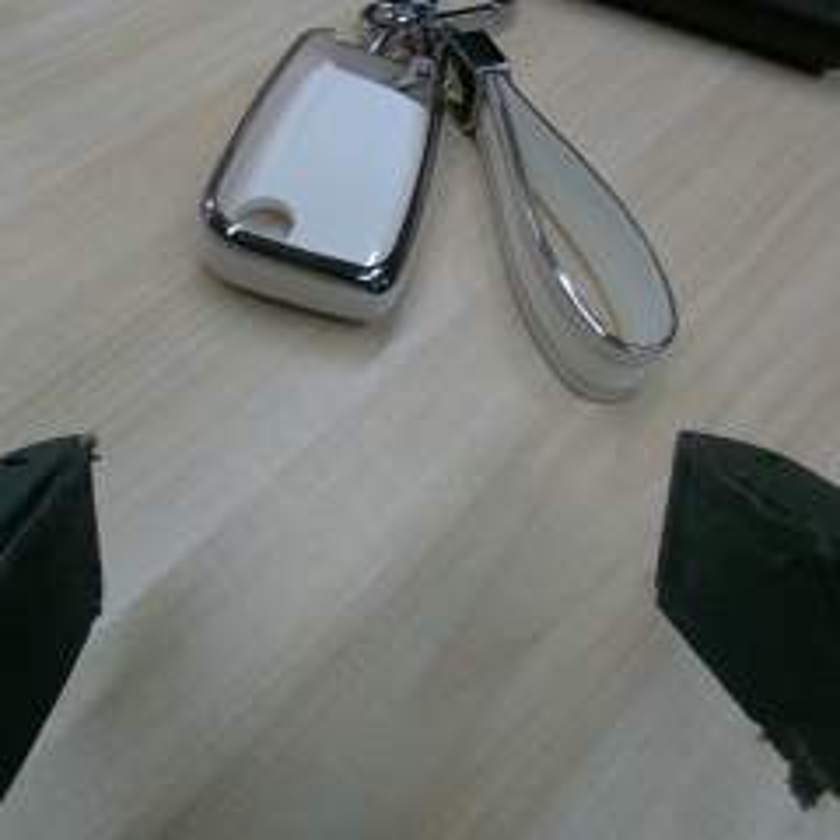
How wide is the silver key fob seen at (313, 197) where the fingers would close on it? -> 4.0 centimetres
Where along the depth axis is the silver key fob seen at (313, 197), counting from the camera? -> 14.6 centimetres
